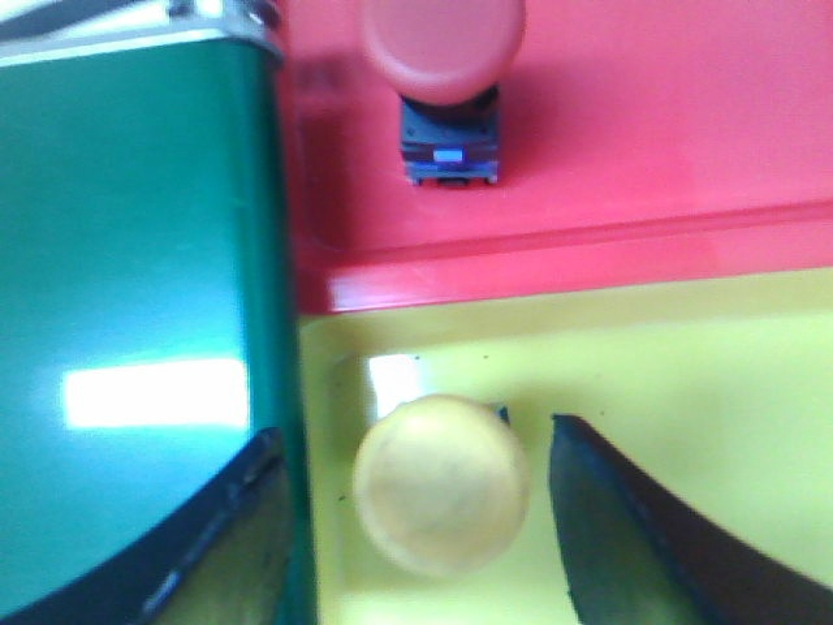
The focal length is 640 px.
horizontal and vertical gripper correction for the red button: Right by 0 centimeters; up by 7 centimeters
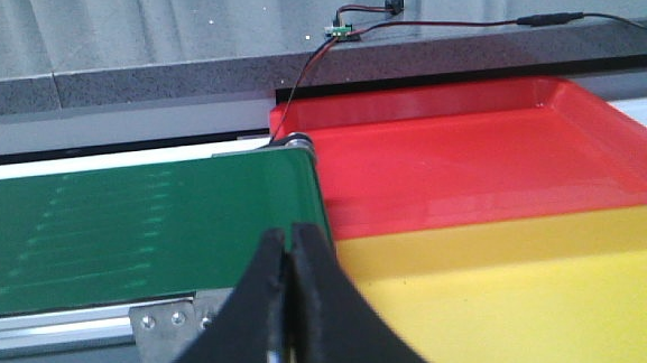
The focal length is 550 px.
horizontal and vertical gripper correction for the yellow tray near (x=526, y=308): Right by 15 centimeters; down by 16 centimeters
